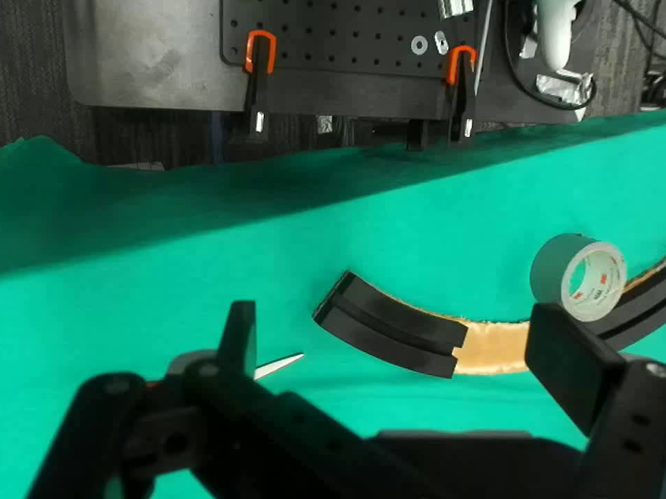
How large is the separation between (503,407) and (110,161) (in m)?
1.020

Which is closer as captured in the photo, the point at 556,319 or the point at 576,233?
the point at 556,319

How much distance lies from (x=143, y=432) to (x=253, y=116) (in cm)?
42.2

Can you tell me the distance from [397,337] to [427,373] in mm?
67

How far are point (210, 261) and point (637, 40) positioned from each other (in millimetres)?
1705

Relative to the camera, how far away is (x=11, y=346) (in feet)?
1.433

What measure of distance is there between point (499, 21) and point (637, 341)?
0.461m

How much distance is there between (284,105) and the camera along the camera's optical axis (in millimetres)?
527

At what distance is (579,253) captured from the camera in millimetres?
605

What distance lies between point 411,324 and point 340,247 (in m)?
0.116

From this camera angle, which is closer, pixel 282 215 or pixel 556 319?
pixel 556 319

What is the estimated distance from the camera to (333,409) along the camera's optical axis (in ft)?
1.877

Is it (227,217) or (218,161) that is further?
(218,161)

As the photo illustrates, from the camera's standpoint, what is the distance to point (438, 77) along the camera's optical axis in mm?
579

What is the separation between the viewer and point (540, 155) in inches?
23.91

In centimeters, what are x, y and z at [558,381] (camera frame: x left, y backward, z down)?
(-6.2, -14.6, 3.7)

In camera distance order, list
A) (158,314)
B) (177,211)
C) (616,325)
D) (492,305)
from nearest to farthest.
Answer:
(158,314), (177,211), (492,305), (616,325)

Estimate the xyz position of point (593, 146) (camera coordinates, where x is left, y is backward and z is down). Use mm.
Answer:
(-310, -633, -123)

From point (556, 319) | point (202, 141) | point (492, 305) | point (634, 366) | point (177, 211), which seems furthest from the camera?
point (202, 141)

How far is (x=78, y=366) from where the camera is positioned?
1.514 ft

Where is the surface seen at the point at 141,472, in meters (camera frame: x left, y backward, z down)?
(0.042, -0.108, 0.048)

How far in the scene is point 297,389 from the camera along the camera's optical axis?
54.9 cm

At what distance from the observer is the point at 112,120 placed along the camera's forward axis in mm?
1189
